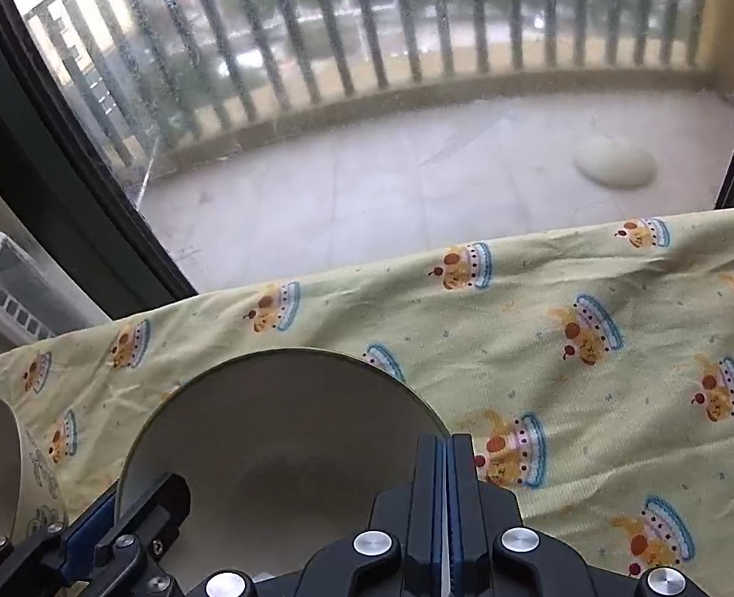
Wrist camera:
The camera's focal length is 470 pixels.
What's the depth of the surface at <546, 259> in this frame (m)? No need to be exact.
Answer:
Roughly 0.26m from the viewpoint.
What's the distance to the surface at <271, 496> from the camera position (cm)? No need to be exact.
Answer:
About 17cm.
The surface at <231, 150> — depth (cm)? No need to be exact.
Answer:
That's 44cm.
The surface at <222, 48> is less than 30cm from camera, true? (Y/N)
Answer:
N
